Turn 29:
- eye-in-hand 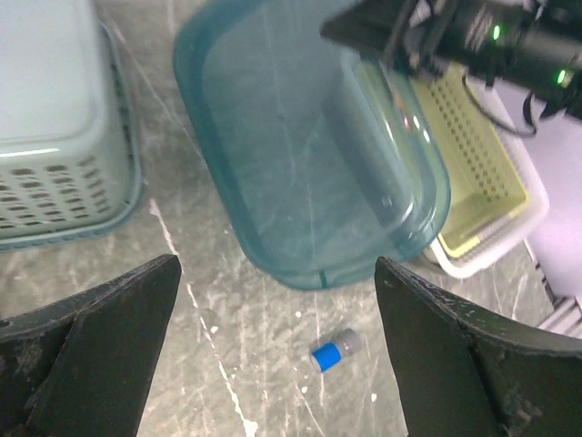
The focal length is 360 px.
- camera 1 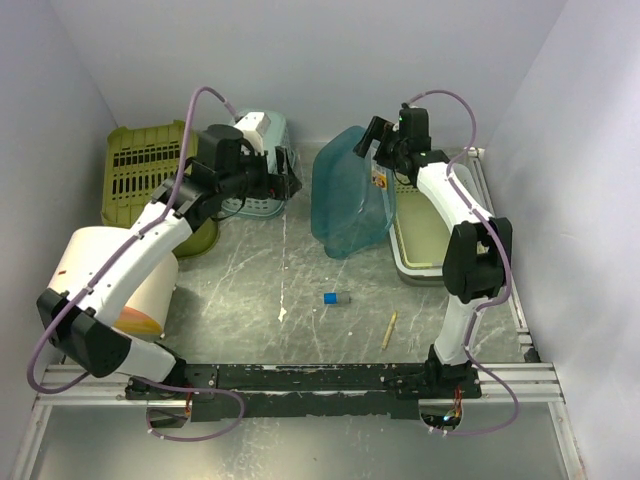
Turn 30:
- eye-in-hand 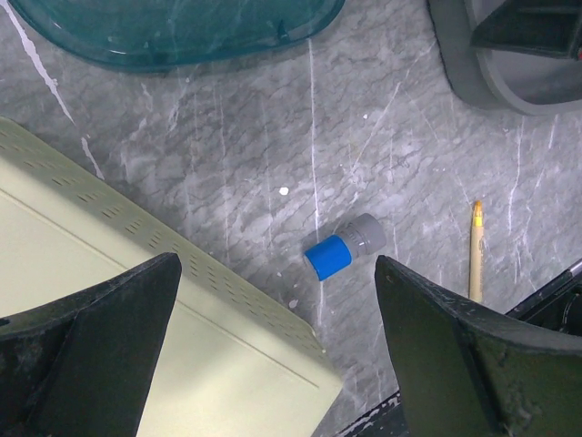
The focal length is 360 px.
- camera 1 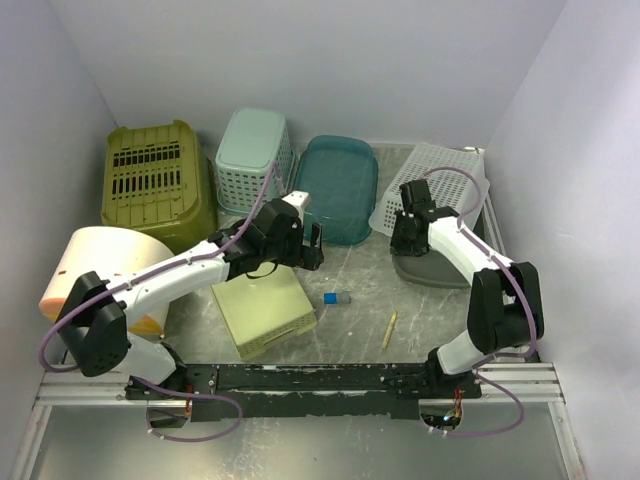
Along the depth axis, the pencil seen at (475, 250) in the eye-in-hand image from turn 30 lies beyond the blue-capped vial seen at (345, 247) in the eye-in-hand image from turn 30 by 7 cm.
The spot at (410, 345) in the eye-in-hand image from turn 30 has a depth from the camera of 11 cm.
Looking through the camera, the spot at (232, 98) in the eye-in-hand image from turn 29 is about 51 cm away.
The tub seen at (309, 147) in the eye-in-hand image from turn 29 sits 54 cm from the camera.
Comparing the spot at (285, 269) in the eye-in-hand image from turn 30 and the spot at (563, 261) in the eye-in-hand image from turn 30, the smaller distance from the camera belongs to the spot at (285, 269) in the eye-in-hand image from turn 30.
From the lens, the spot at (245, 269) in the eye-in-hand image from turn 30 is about 29 cm away.
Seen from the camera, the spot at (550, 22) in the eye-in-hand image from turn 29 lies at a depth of 26 cm.
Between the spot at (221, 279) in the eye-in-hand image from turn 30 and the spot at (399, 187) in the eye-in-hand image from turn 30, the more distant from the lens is the spot at (399, 187) in the eye-in-hand image from turn 30.
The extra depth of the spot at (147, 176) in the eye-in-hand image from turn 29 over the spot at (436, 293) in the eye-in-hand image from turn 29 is 34 cm.
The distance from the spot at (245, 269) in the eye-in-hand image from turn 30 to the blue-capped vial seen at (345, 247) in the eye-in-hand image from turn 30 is 8 cm.
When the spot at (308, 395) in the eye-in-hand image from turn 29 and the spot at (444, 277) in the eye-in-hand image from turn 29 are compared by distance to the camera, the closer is the spot at (308, 395) in the eye-in-hand image from turn 29.
